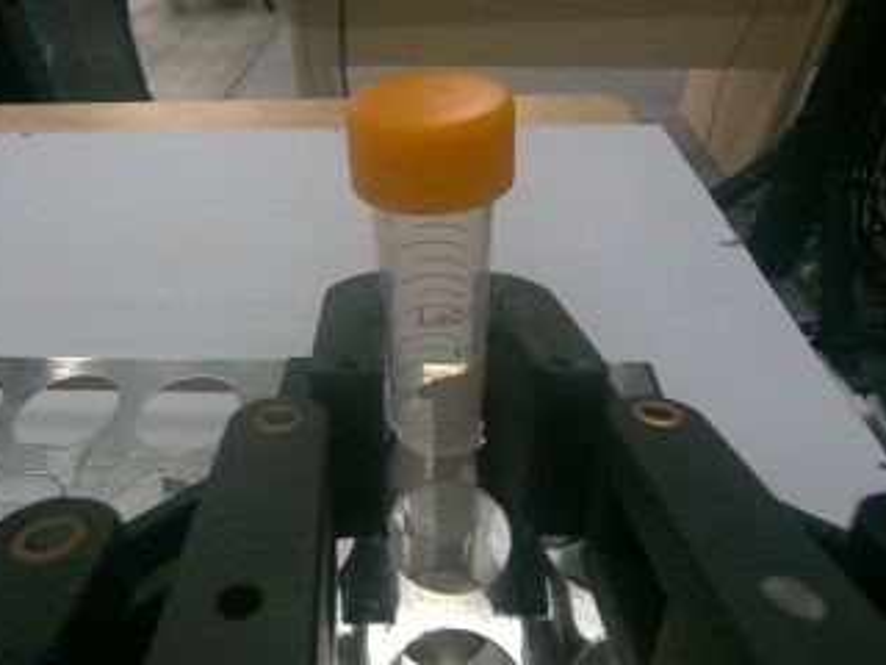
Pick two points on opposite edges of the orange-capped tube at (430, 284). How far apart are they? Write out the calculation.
Real span ~ 5.3 cm
Endpoints: (430, 73), (430, 453)
Span in pixels = 453 - 73 = 380 px
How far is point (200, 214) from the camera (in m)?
0.306
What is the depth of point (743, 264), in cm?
26.2
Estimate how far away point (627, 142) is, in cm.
35.2
